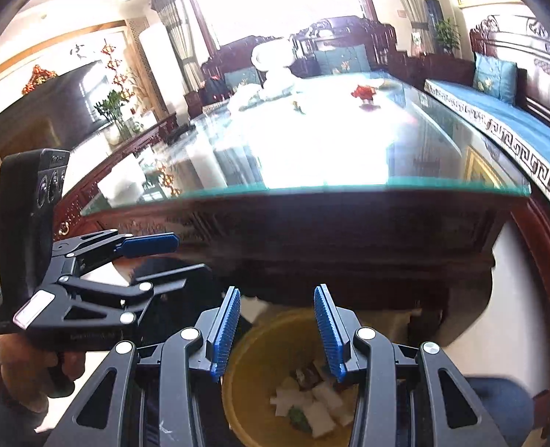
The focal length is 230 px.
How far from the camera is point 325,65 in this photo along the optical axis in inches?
70.85

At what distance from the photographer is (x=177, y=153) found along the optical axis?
53.7 centimetres

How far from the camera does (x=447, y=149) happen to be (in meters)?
0.236

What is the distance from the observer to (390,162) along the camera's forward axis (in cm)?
24.4

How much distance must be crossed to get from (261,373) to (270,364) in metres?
0.031

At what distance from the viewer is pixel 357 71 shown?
1.723 m

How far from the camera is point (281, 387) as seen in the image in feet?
1.548

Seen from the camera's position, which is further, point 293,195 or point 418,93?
point 418,93

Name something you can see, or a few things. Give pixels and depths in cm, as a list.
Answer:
- yellow bin [246,359]: 37.0 cm

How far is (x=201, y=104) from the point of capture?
2.003 meters

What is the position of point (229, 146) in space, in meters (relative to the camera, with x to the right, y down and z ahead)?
(-0.091, -0.157, 0.435)

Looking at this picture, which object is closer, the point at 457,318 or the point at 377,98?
the point at 457,318

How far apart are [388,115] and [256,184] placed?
1.037ft

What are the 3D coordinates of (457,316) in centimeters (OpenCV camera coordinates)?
(34.5, 16.9, 29.3)

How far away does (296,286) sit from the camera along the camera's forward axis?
1.234 feet

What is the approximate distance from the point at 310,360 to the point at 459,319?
38.8cm

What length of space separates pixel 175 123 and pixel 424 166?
2390mm

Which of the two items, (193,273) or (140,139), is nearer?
(193,273)
